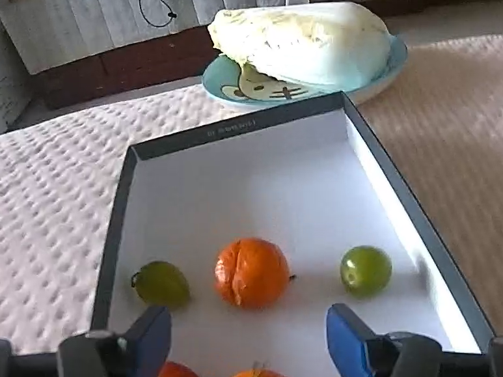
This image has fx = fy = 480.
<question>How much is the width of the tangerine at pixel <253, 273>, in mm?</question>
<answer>40 mm or so.</answer>
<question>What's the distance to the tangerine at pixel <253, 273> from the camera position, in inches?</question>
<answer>The tangerine at pixel <253, 273> sits about 9.7 in away.</answer>
